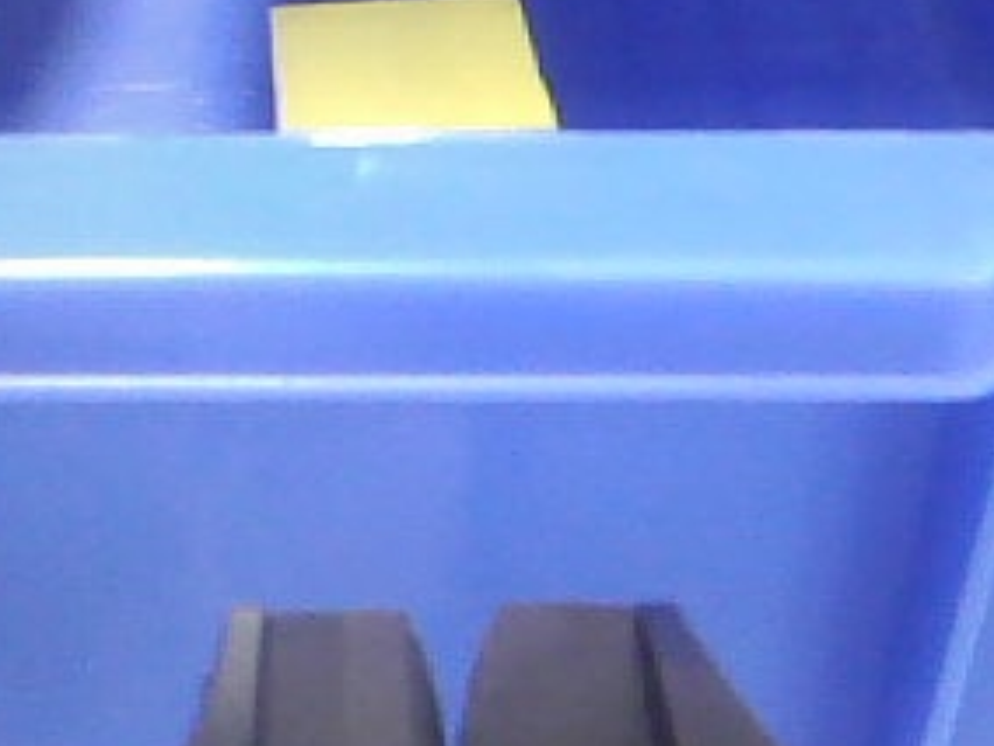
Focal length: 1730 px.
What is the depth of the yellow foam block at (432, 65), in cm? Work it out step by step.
Real span ~ 6.0 cm
Edges: (275, 75), (537, 60)
Span in pixels = sqrt((537 - 275)**2 + (75 - 60)**2) = 262 px
Distance from the camera = focal length * real span / span in pixels = 1730 * 6.0 / 262 = 39.6 cm
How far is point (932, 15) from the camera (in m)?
0.512
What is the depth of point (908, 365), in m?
0.163
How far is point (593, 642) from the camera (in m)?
0.104
